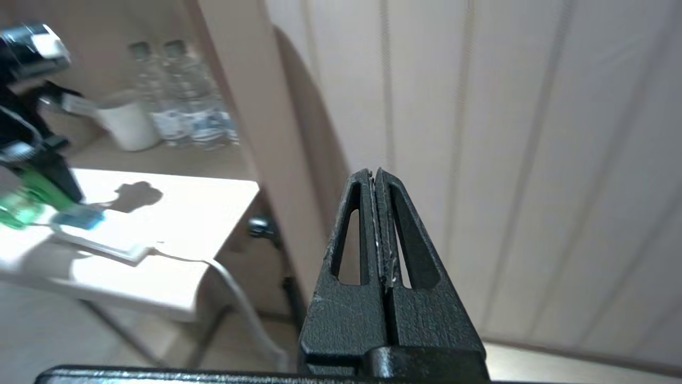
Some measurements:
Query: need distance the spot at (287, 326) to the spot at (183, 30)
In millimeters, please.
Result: 922
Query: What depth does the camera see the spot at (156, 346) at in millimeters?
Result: 1111
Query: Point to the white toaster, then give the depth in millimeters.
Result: not found
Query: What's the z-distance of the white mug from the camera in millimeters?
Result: 621
